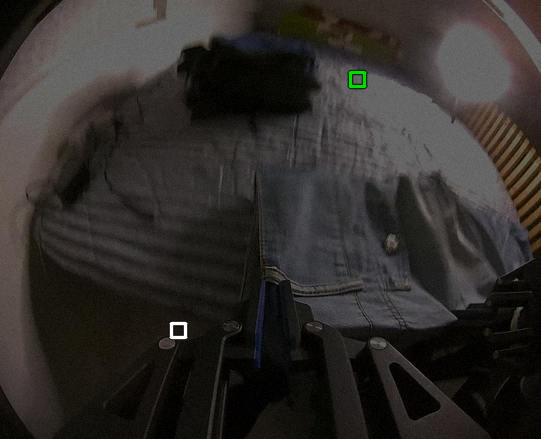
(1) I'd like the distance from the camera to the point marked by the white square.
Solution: 173 mm
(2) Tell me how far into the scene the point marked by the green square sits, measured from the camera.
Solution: 548 mm
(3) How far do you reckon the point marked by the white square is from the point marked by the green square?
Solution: 827 mm
